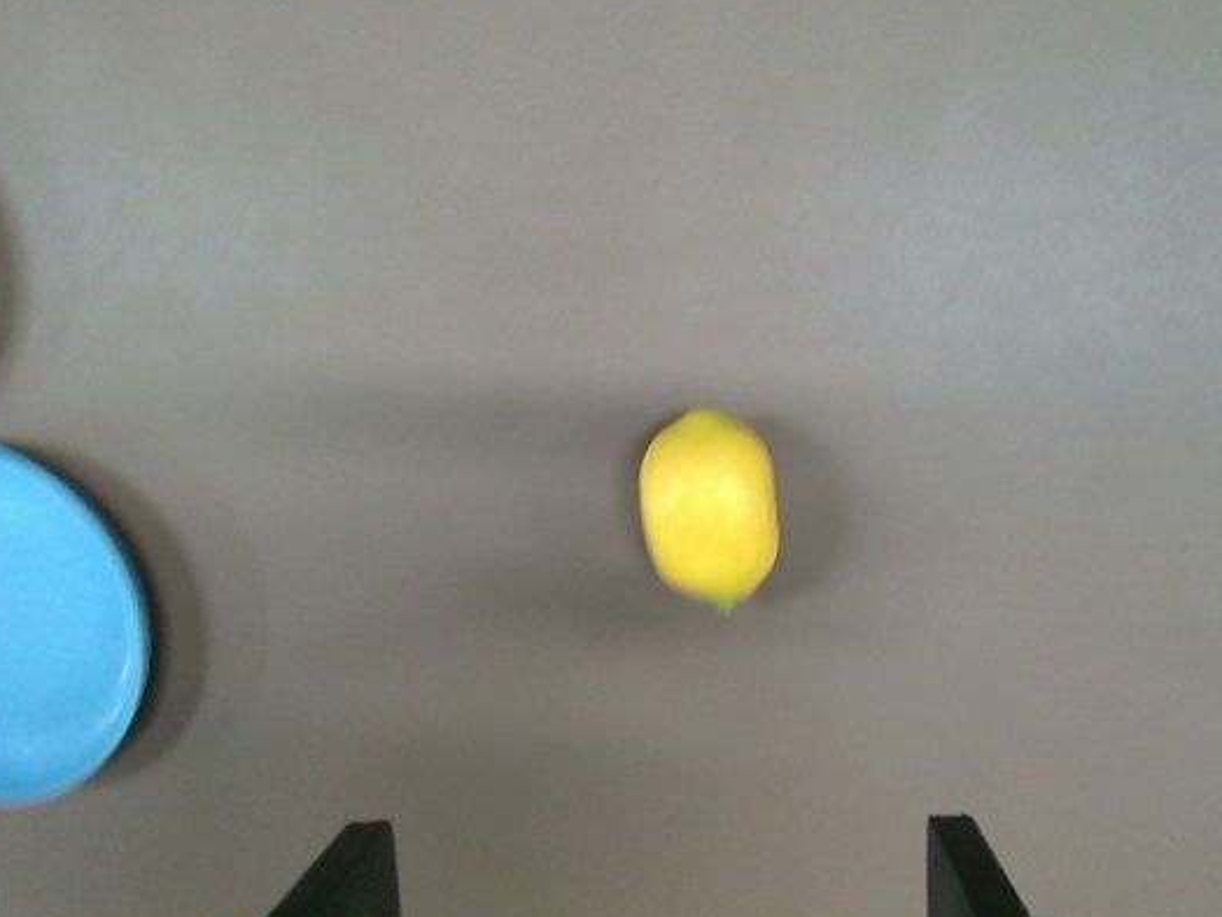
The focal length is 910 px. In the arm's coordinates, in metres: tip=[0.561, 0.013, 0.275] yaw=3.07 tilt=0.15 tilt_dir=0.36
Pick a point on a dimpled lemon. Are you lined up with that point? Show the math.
Dimpled lemon: at (710, 521)
Spot straight below the gripper: (766, 547)
Offset right in the image ≈ -0.023 m
Offset up in the image ≈ 0.012 m
Image right, in the arm's axes = (cos(yaw), sin(yaw)) = (cos(3.07), sin(3.07)) = (-0.997, 0.072)
Image up, in the arm's axes = (-sin(yaw), cos(yaw)) = (-0.072, -0.997)
Move = offset right × image right + offset up × image up = -0.023 × (-0.997, 0.072) + 0.012 × (-0.072, -0.997) = (0.022, -0.014) m
Target = tip + move = (0.561, 0.013) + (0.022, -0.014) = (0.583, -0.001) m
Distance to move = √(0.022² + (-0.014)²) = 0.026 m
Lined up (within 0.02 m)? 0.026 ≥ 0.02, so no
